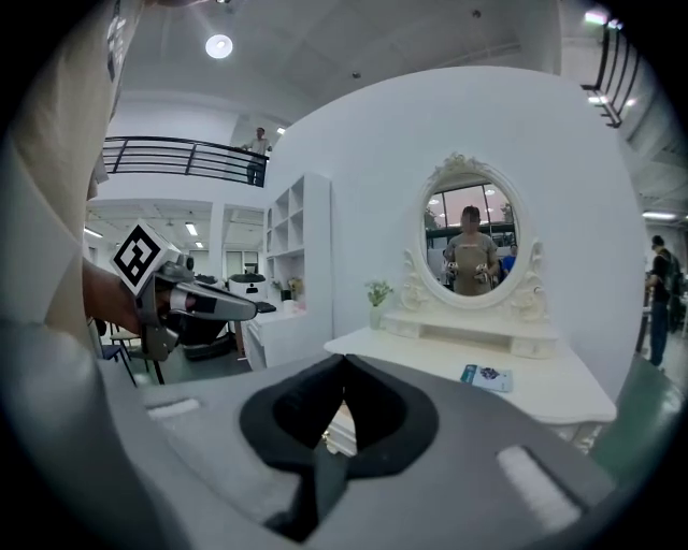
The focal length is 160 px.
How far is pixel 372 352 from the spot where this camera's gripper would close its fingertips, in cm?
57.4

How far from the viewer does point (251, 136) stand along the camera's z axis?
2847 millimetres

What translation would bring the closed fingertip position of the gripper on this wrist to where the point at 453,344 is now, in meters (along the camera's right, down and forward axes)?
(0.471, 0.253, 0.485)

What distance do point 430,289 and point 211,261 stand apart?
310.6cm

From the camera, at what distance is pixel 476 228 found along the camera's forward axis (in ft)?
2.05

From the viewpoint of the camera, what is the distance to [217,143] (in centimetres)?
238.8

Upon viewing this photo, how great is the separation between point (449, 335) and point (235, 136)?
5.04 metres

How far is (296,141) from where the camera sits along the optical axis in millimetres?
1949

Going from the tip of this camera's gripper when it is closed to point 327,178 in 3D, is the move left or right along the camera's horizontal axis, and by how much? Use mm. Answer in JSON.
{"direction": "left", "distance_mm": 153}

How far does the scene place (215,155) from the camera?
96.30 inches

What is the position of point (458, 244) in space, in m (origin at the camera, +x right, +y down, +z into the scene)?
(0.546, -0.138, 0.686)

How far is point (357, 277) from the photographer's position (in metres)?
1.15

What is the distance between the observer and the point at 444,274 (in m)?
0.73

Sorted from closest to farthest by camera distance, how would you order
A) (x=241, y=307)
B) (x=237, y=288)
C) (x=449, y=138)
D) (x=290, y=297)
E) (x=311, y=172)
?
1. (x=241, y=307)
2. (x=449, y=138)
3. (x=311, y=172)
4. (x=290, y=297)
5. (x=237, y=288)

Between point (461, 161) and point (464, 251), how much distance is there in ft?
1.42

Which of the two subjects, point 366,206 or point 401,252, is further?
point 366,206

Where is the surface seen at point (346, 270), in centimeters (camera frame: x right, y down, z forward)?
(1.3, -2.2, 124.1)

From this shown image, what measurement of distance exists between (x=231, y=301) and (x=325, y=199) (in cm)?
134.8

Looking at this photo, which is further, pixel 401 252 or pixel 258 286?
pixel 258 286

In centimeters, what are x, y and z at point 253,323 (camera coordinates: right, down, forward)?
(-70.7, 39.2, 112.7)

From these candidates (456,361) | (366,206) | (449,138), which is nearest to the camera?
(456,361)

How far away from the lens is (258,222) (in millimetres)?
3756

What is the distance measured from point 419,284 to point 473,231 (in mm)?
368

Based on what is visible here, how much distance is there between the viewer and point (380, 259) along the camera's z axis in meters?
1.00

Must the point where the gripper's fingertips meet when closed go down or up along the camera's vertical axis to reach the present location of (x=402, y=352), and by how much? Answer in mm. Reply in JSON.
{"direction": "down", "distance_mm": 261}

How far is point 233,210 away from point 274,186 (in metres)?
1.14
